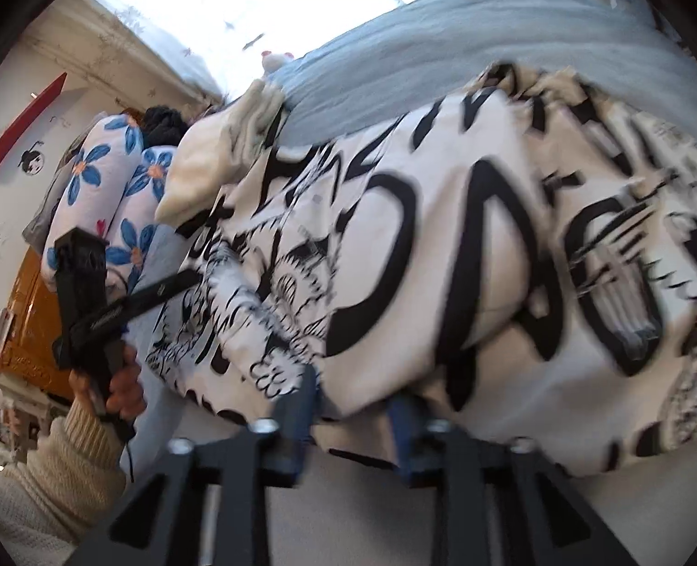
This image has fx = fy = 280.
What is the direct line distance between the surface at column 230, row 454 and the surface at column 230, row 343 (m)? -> Approximately 0.131 m.
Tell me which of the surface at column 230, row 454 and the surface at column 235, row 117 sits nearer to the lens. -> The surface at column 230, row 454.
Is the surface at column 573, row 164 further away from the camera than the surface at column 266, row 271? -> No.
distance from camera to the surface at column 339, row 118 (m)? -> Approximately 0.342 m.
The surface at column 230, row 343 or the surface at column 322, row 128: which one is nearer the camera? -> The surface at column 230, row 343.
